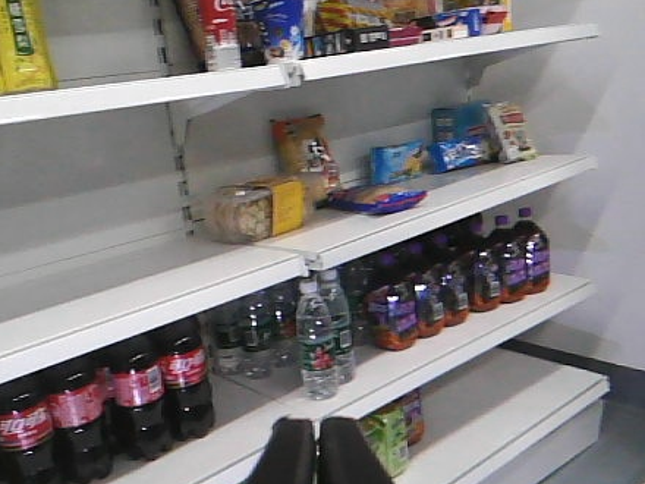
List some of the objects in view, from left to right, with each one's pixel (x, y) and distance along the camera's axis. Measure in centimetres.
1. dark soda bottle: [141, 427]; 114.7 cm
2. dark soda bottle: [188, 395]; 118.6 cm
3. clear water bottle: [257, 317]; 144.0 cm
4. clear water bottle: [283, 301]; 146.5 cm
5. clear water bottle: [314, 321]; 126.8 cm
6. clear water bottle: [332, 291]; 128.5 cm
7. blue snack bag: [389, 165]; 161.1 cm
8. dark soda bottle: [390, 299]; 143.4 cm
9. dark soda bottle: [505, 244]; 161.2 cm
10. dark soda bottle: [534, 241]; 164.3 cm

